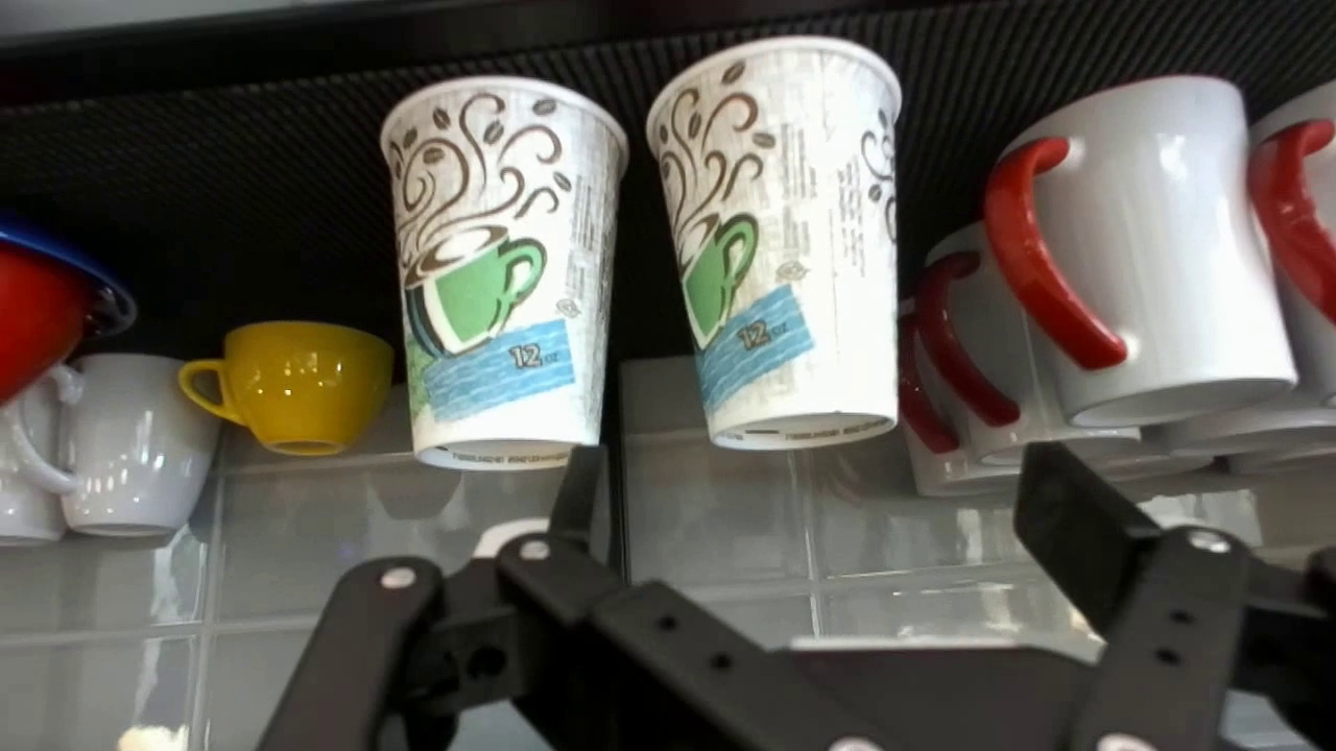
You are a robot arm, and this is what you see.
What gripper opening do I need for the yellow cup near (304, 371) (millimeters)?
Answer:
about 77mm
Estimate the camera's range to the red bowl. [millimeters]
Answer:
about 306mm
Which is farther out, the white cup near (1134, 264) or the yellow cup near (304, 371)?
Answer:
the yellow cup
